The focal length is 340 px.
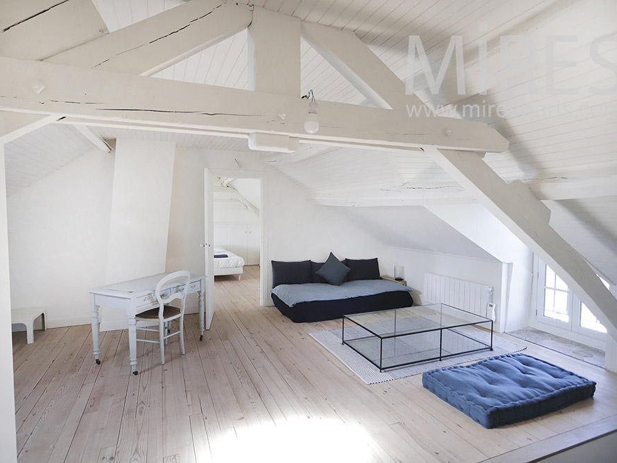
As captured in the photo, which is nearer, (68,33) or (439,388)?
(68,33)

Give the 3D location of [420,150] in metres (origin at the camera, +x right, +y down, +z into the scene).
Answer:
(0.68, -0.49, 2.09)

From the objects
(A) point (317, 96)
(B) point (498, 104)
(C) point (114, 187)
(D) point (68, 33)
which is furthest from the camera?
(C) point (114, 187)

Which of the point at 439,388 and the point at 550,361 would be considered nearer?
the point at 439,388

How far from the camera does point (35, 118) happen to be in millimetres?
1306

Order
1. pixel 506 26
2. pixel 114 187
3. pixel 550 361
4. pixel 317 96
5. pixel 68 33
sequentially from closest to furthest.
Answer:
pixel 68 33 → pixel 506 26 → pixel 317 96 → pixel 550 361 → pixel 114 187

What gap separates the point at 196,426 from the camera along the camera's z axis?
240 centimetres

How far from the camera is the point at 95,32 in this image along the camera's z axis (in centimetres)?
138

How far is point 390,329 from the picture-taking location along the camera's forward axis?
360 cm

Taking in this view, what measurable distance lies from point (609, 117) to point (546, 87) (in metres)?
0.34

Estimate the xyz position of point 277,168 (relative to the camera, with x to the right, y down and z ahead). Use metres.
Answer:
(-0.52, -1.02, 5.45)

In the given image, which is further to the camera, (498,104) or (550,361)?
(550,361)

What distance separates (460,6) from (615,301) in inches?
92.1

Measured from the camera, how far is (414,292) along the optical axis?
5.64 m

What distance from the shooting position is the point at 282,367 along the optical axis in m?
3.35

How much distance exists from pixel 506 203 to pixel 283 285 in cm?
368

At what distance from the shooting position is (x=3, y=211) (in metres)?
1.34

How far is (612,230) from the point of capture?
2.62 metres

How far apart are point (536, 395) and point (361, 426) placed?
1396 mm

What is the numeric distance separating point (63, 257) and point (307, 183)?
352cm

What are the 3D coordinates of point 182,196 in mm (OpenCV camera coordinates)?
(-1869, -522, 4960)

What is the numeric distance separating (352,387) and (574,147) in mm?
2415

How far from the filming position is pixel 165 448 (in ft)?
7.11
